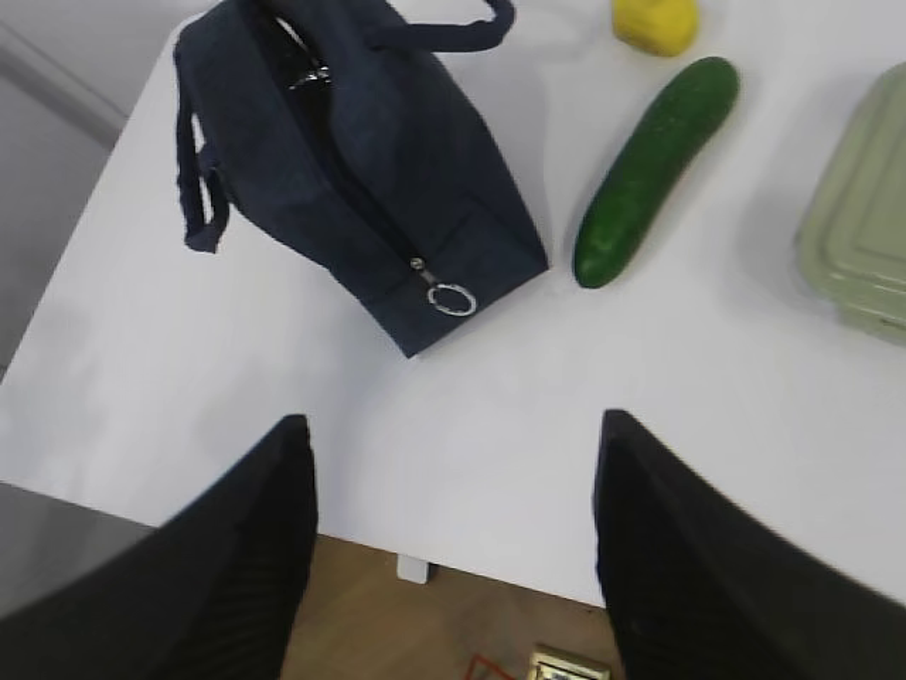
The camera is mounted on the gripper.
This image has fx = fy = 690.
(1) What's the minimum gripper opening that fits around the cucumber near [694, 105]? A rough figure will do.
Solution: My estimate is 0.04 m.
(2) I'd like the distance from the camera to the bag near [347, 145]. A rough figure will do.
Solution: 0.36 m from the camera.
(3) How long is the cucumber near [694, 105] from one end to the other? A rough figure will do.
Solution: around 0.16 m
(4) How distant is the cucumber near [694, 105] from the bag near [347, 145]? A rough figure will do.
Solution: 0.22 m
